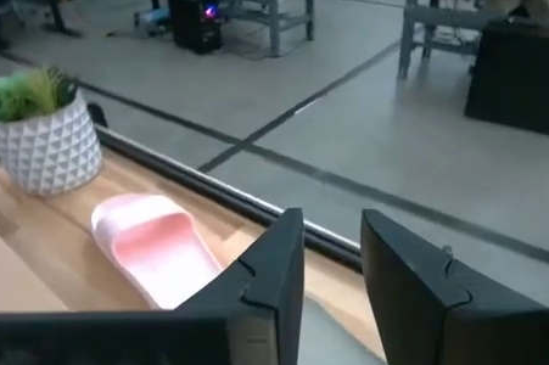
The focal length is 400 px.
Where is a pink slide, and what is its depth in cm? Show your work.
Position in the image: (147, 239)
Edges: (121, 269), (189, 215)
Size in pixels = √((189 - 121)² + (269 - 215)²) = 87 px
Actual size ≈ 9.3 cm
Distance from the camera = focal length · actual size / size in pixels = 400 · 9.3 / 87 = 42.8 cm
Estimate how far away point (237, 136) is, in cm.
241.9
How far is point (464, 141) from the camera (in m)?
2.359
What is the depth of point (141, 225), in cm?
44.3
